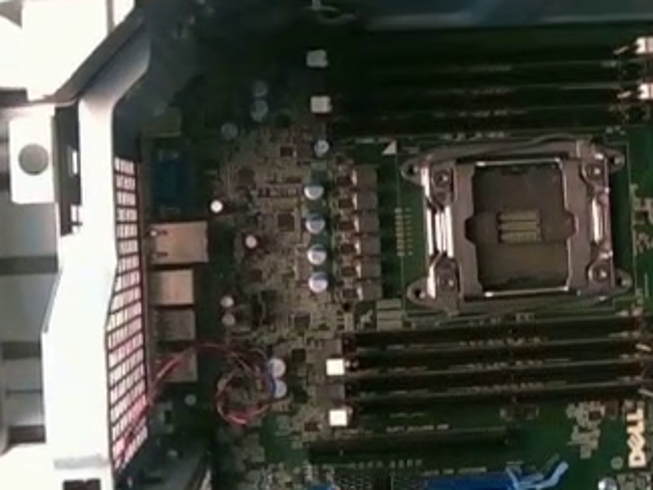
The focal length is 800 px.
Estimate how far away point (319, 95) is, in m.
0.345
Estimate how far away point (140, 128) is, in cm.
32.8
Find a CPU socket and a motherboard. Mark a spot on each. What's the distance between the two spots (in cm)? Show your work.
CPU socket: at (516, 214), depth ≈ 35.9 cm
Motherboard: at (450, 251), depth ≈ 35.4 cm
Difference in the image plane ≈ 3.5 cm
Depth difference = 35.9 - 35.4 = 0.5 cm
Total distance = sqrt(difference in the image plane^2 + depth difference^2) = sqrt(3.5^2 + 0.5^2) = 3.5 cm
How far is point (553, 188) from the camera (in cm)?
36.1
